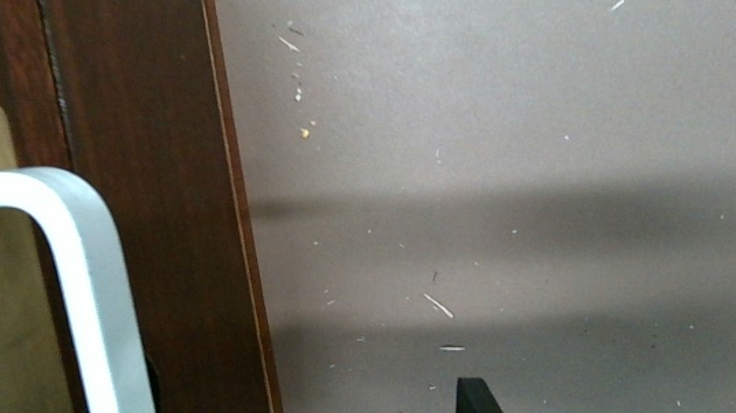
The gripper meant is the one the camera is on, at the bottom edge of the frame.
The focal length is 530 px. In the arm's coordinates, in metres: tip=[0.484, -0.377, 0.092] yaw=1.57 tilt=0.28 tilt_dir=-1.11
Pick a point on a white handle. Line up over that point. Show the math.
White handle: at (67, 208)
Going straight down, the gripper lands at: (367, 280)
Gap right in the picture ≈ -0.032 m
Gap up in the picture ≈ 0.071 m
Picture right, in the arm's axes = (cos(yaw), sin(yaw)) = (cos(1.57), sin(1.57)) = (0.001, 1.000)
Picture up, in the arm's axes = (-sin(yaw), cos(yaw)) = (-1.000, 0.001)
Move = gap right · picture right + gap up · picture up = -0.032 · (0.001, 1.000) + 0.071 · (-1.000, 0.001) = (-0.071, -0.032) m
Goal = tip + move = (0.484, -0.377) + (-0.071, -0.032) = (0.413, -0.409) m
Distance to move = √((-0.071)² + (-0.032)²) = 0.078 m
Lined up already (within 0.02 m)? 0.078 ≥ 0.02, so no
